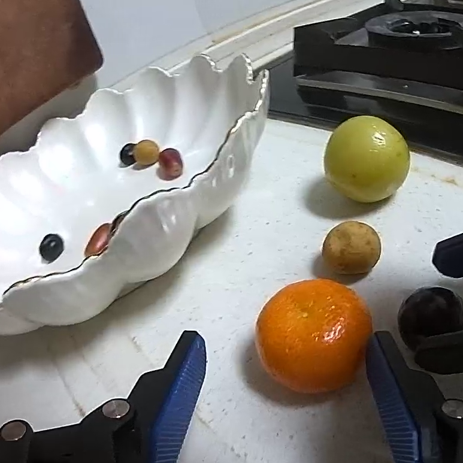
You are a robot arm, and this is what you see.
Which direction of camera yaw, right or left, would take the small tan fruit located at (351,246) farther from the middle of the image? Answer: left
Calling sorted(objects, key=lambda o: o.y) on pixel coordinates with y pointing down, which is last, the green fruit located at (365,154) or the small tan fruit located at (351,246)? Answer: the small tan fruit
